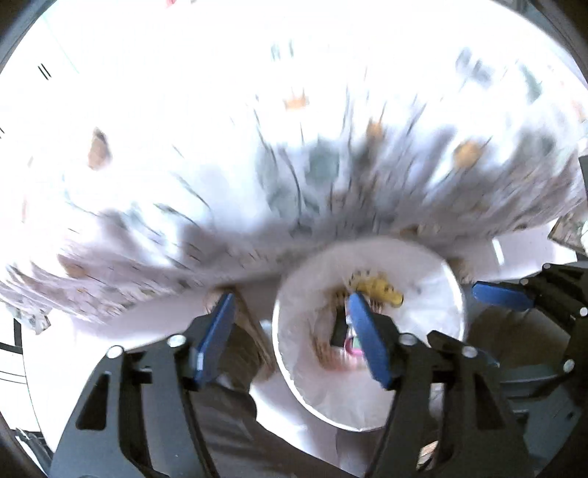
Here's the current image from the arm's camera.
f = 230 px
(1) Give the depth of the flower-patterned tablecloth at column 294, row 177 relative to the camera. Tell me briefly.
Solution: Around 10.1 centimetres.
